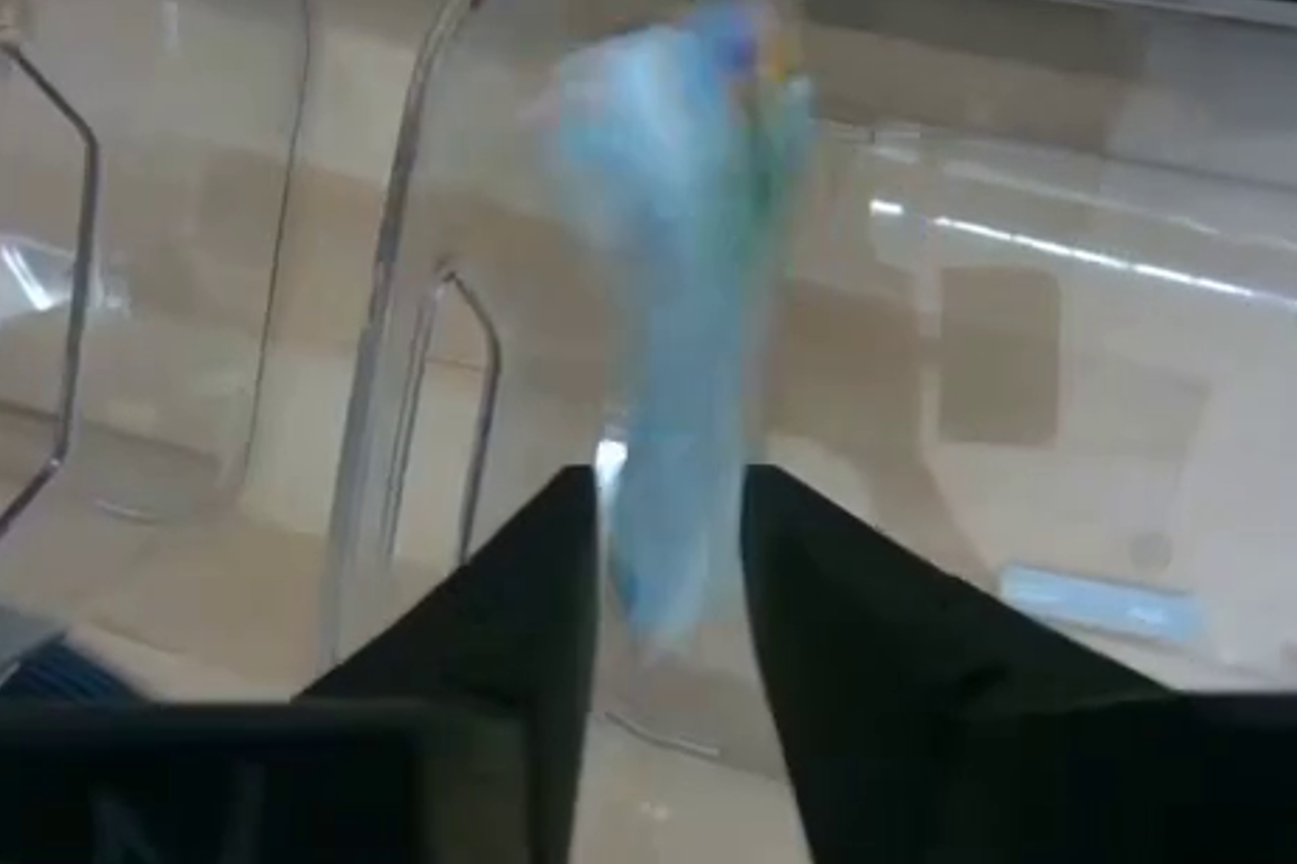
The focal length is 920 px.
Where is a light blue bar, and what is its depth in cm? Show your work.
Location: (1115, 606)
Opposite edges: (999, 587), (1201, 622)
Span in pixels = sqrt((1201 - 999)**2 + (622 - 587)**2) = 205 px
Real span ~ 4.0 cm
Depth = focal length * real span / span in pixels = 920 * 4.0 / 205 = 18.0 cm
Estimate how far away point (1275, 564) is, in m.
0.179
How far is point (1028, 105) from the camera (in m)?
0.175
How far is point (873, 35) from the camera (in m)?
0.179
